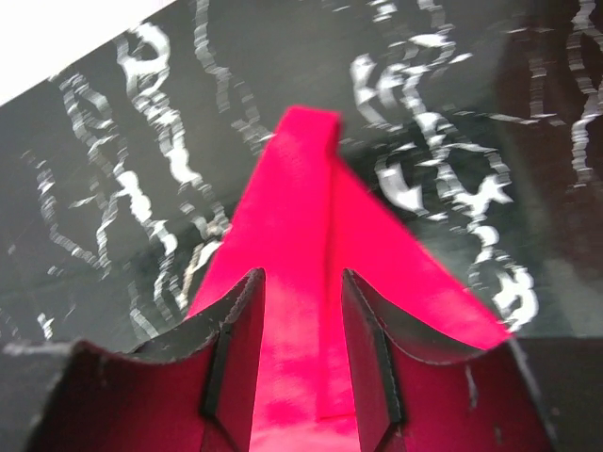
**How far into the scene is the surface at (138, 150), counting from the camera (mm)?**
Approx. 202 millimeters

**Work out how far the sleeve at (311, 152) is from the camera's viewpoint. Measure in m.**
Approx. 0.173 meters

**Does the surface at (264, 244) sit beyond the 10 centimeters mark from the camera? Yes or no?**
Yes

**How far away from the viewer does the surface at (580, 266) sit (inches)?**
Approx. 6.5 inches

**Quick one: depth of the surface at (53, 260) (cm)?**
Approx. 22.0 centimeters

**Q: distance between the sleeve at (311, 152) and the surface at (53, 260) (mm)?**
Approx. 170 millimeters

